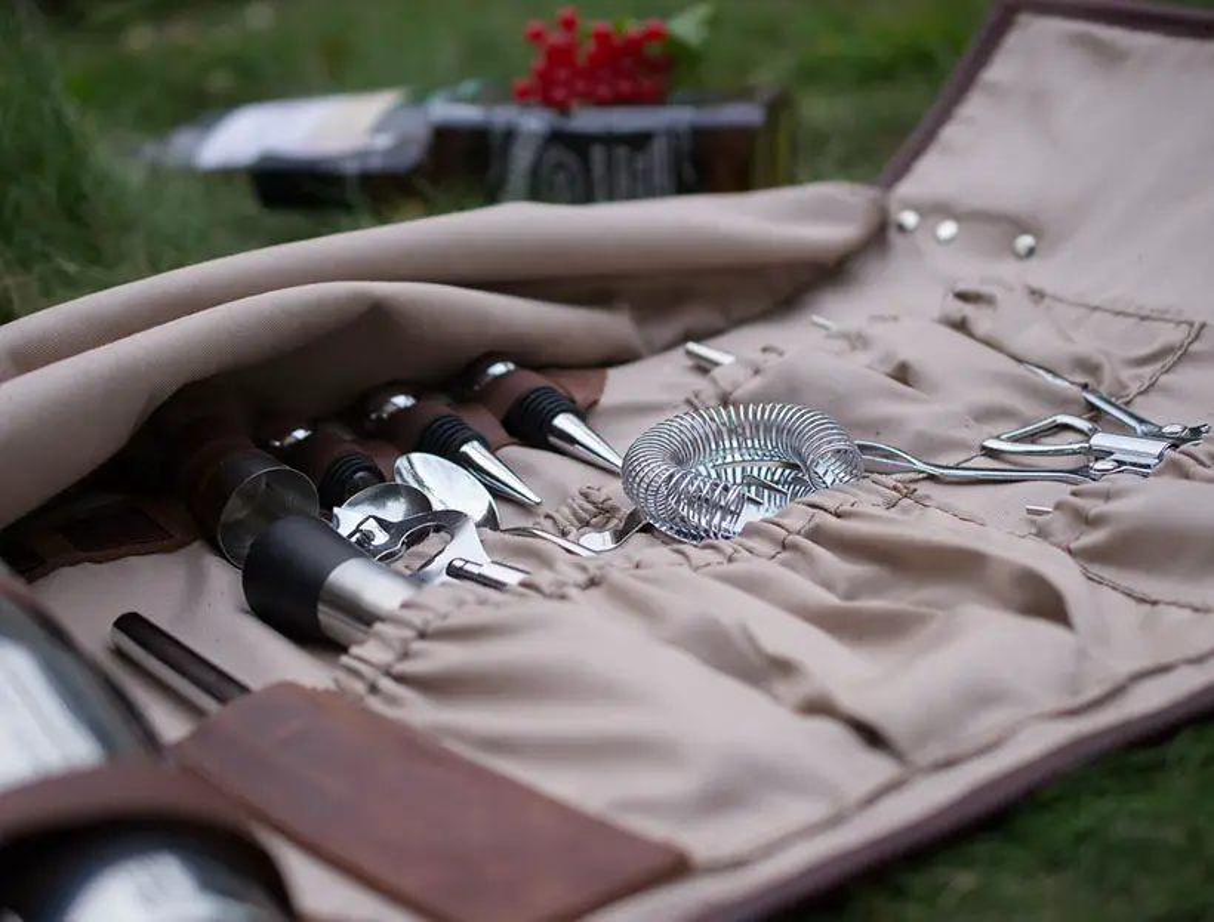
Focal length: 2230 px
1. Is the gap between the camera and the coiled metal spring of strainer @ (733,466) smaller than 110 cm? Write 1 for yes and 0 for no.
1
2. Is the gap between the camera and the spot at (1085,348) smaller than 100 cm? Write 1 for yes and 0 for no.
1
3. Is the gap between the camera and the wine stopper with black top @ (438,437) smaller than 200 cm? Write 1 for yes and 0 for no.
1
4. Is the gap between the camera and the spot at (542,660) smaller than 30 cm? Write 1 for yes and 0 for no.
0
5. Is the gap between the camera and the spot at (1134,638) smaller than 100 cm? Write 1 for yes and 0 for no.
1
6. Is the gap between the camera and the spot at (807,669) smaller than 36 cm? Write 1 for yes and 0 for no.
0
